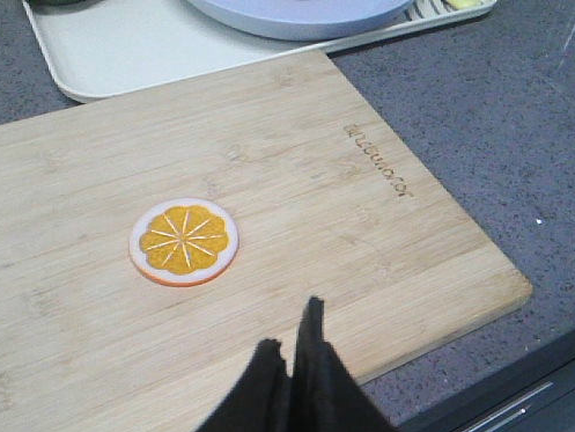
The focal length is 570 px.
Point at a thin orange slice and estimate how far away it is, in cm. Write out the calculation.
Position in the image: (185, 238)
Endpoints: (130, 242), (237, 242)
Size in the image = 237 − 130 = 107 px
Physical size ≈ 5.6 cm
Distance from the camera = focal length × physical size / size in the image = 570 × 5.6 / 107 = 29.8 cm
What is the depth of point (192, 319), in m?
0.280
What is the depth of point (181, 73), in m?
0.413
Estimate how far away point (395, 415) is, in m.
0.270
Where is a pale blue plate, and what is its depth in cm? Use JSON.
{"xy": [274, 23], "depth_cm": 41.1}
